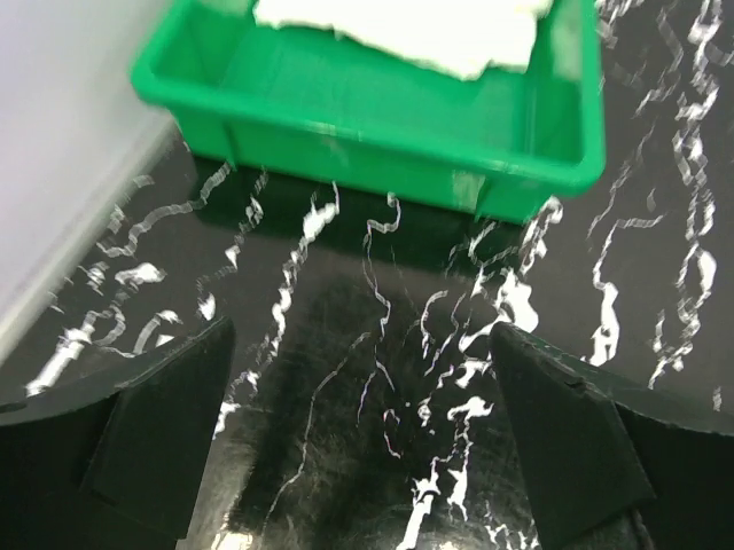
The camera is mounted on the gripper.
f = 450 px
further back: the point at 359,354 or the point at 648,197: The point at 648,197
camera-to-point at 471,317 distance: 249 mm
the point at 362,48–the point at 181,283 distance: 217 mm
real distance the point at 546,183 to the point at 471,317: 80 mm
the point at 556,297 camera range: 258 mm
